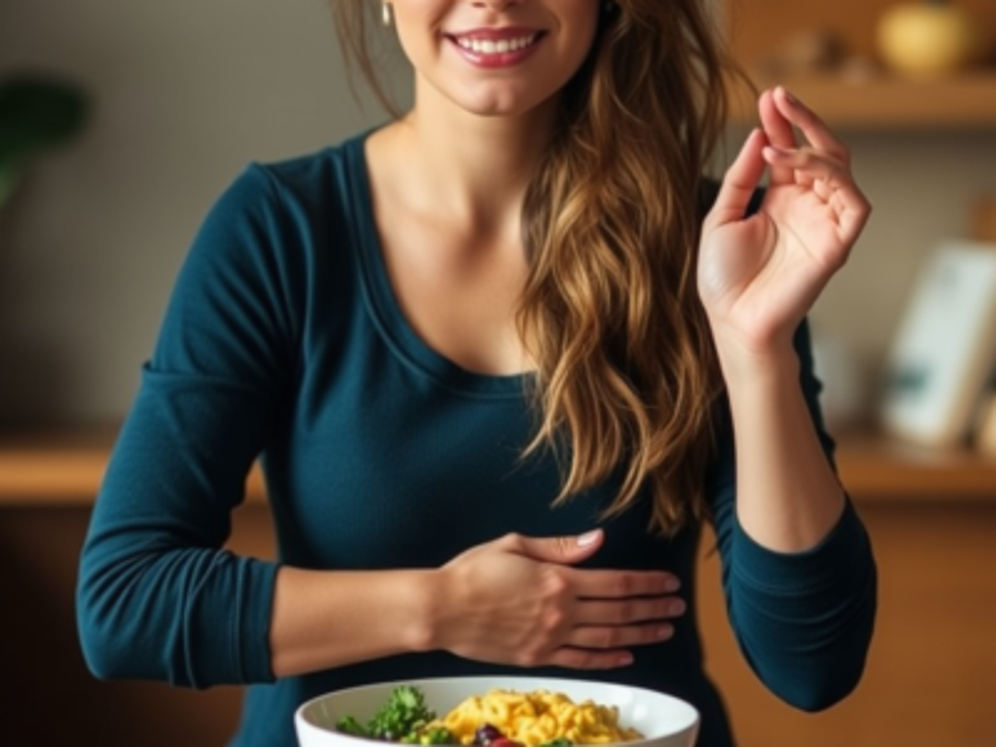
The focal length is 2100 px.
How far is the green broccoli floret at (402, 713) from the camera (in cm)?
139.6
